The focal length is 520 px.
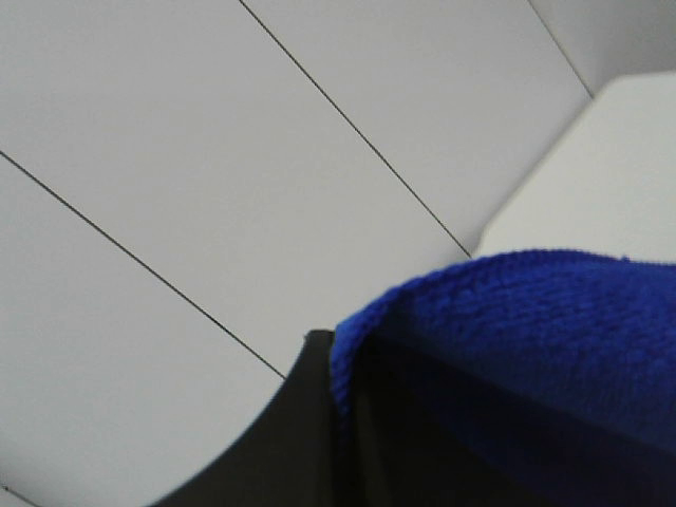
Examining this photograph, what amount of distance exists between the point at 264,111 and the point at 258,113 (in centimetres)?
1.1

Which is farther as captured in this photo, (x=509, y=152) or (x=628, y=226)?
(x=509, y=152)

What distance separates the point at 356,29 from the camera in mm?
866

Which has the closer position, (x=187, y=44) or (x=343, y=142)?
(x=187, y=44)

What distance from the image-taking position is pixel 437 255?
0.99 m

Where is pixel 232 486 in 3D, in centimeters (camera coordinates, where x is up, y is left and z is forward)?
(-3.0, 1.2, 6.2)

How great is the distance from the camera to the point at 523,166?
102.9cm

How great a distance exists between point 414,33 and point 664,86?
44.6 cm

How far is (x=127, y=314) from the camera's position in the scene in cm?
82.2

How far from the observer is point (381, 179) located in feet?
3.05

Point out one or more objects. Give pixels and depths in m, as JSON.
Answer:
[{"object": "white panelled wall", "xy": [211, 158], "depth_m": 0.820}]

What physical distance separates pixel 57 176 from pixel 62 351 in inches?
10.47

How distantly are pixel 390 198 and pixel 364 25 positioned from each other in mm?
294

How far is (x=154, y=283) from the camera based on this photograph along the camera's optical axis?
2.710 feet

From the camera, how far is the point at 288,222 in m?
0.88

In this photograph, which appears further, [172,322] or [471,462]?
[172,322]

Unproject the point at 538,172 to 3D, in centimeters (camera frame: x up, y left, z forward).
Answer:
(11.1, -38.9, 100.9)

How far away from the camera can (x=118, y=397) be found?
33.20 inches
